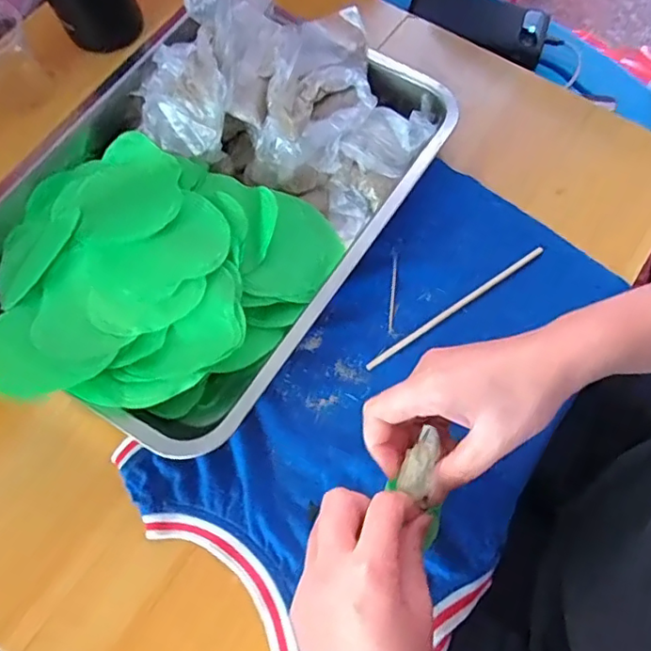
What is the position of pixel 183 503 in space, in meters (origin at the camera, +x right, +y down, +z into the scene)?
(-0.092, 0.118, 0.383)

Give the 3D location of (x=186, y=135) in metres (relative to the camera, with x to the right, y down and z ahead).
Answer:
(-0.109, -0.151, 0.466)

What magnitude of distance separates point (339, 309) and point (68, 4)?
0.388m

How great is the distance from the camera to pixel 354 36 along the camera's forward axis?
0.483m

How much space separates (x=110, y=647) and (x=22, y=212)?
0.339m

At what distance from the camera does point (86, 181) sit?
489mm

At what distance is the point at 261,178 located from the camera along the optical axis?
0.466 metres

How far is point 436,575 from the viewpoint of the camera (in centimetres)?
35.5

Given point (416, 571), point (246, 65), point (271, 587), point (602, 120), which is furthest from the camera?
point (602, 120)

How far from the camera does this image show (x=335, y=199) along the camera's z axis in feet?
1.494

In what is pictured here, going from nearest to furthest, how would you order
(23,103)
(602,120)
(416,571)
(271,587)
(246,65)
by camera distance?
1. (416,571)
2. (271,587)
3. (246,65)
4. (602,120)
5. (23,103)

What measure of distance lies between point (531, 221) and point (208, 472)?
314 mm

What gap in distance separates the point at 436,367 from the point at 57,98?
50.8cm

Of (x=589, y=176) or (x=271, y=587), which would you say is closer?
(x=271, y=587)

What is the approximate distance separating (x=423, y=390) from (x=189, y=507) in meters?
0.185

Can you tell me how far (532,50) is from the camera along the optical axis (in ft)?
2.143

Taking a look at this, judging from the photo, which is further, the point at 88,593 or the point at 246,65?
the point at 246,65

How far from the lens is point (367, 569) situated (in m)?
0.266

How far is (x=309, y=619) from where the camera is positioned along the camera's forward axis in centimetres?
28.1

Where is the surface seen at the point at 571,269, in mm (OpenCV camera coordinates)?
(195, -44, 431)

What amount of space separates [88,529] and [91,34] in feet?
1.474

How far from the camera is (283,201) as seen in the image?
444 mm
